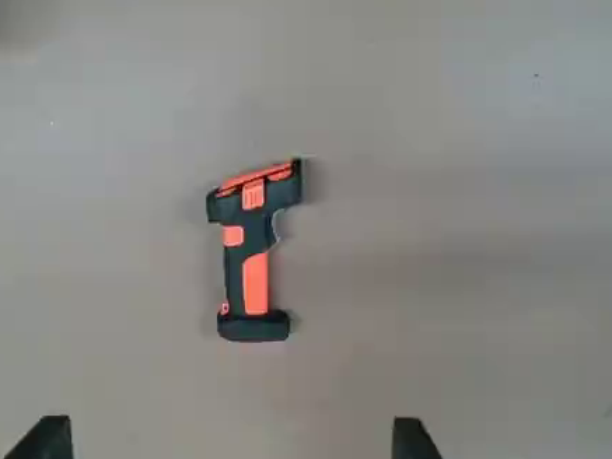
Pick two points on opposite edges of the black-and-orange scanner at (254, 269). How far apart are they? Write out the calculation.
True span: about 18.1 cm
Endpoints: (254, 170), (254, 342)
Span in the image = 342 - 170 = 172 px
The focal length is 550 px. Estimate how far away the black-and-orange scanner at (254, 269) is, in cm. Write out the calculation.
Distance from the camera = focal length * true span / span in the image = 550 * 18.1 / 172 = 57.9 cm
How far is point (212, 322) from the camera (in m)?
0.615
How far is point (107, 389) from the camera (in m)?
0.633
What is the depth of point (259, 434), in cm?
63.9
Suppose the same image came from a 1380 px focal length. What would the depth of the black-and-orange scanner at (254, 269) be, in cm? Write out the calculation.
Distance from the camera = focal length * true span / span in the image = 1380 * 18.1 / 172 = 145.2 cm
